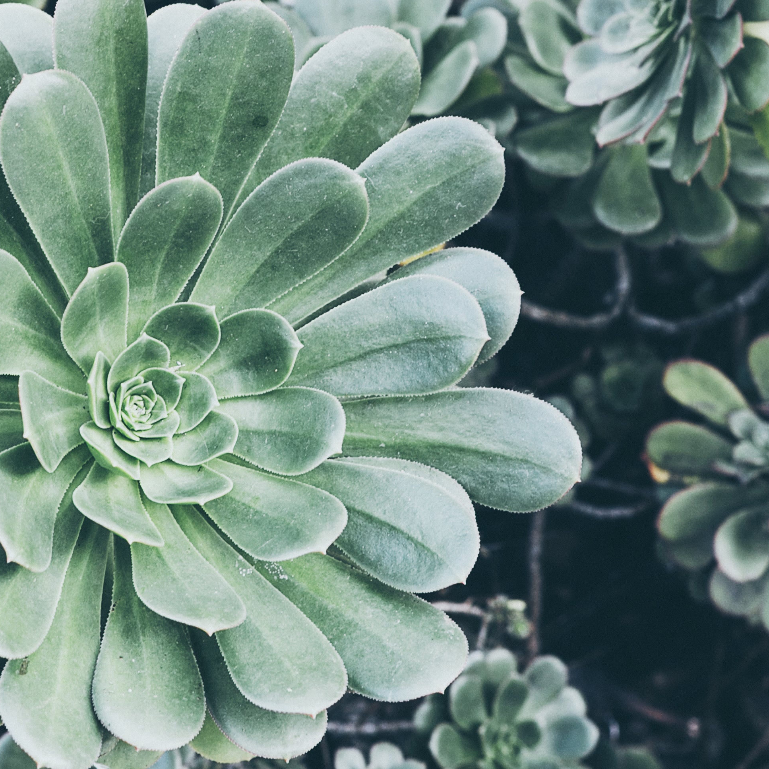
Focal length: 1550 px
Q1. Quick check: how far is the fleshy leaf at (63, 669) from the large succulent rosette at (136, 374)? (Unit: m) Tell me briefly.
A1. Around 0.073m, point to point.

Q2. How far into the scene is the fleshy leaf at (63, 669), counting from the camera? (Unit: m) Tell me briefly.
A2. Its depth is about 0.347m.

